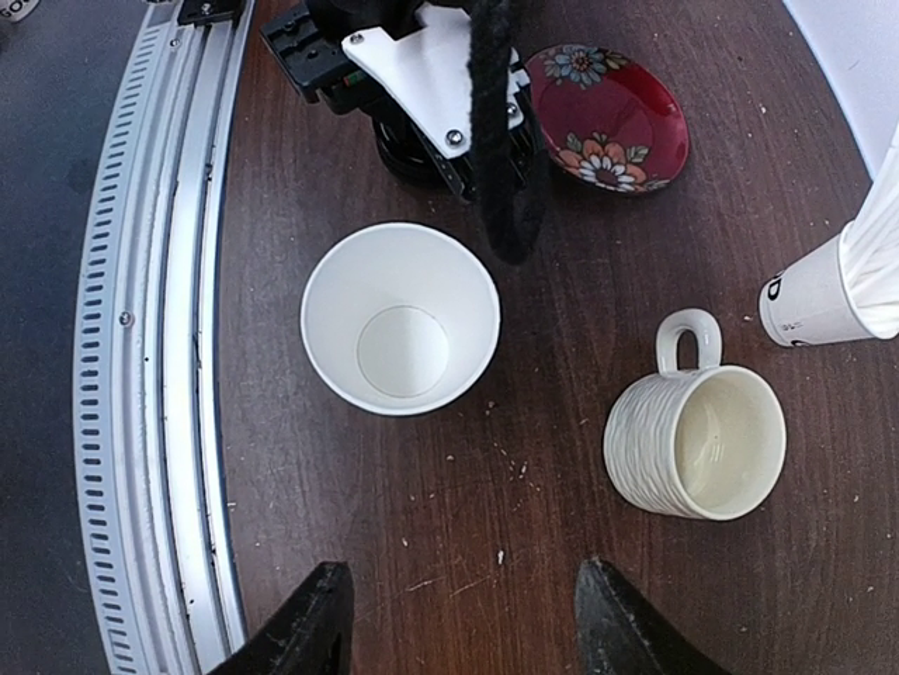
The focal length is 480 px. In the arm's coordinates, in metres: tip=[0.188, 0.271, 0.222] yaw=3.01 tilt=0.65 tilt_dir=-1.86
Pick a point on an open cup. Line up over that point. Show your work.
Open cup: pixel (401, 317)
Where the gripper would land: (424, 493)
Error right in the image: about -0.015 m
Error up in the image: about 0.115 m
Image right, in the arm's axes = (cos(yaw), sin(yaw)) = (cos(3.01), sin(3.01)) = (-0.991, 0.131)
Image up, in the arm's axes = (-sin(yaw), cos(yaw)) = (-0.131, -0.991)
Move = error right * image right + error up * image up = -0.015 * (-0.991, 0.131) + 0.115 * (-0.131, -0.991) = (0.000, -0.116) m
New position = tip + move = (0.188, 0.271) + (0.000, -0.116) = (0.188, 0.155) m
Distance to move = sqrt(0.000^2 + (-0.116)^2) = 0.116 m
Lined up already (within 0.02 m)? 0.116 >= 0.02, so no
